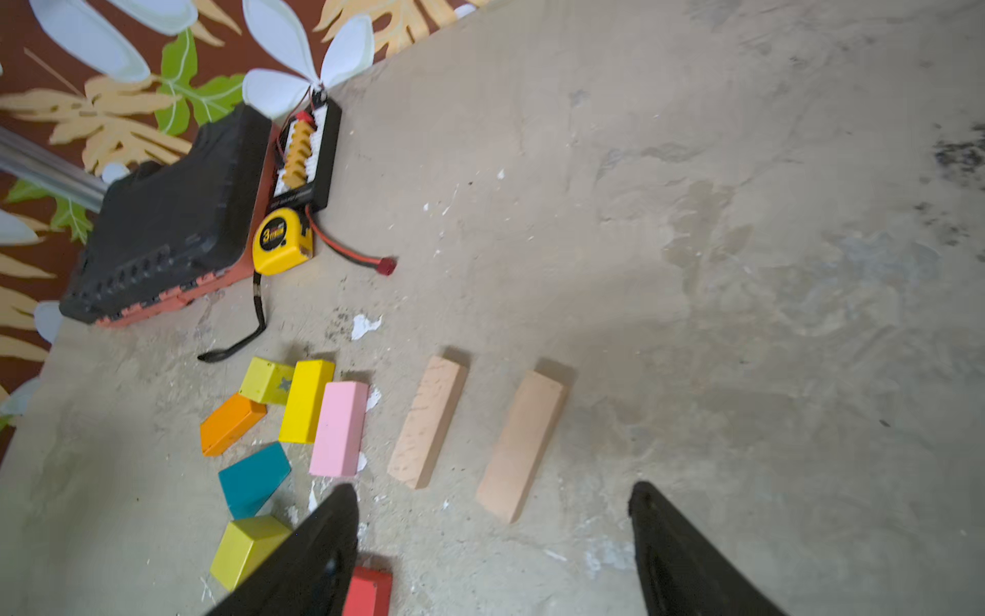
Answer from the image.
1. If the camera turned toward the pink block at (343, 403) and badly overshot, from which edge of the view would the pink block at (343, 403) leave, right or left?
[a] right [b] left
a
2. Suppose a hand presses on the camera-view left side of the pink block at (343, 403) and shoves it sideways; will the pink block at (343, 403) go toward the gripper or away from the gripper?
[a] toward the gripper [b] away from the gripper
a
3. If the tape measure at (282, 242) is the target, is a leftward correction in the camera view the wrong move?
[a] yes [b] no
b
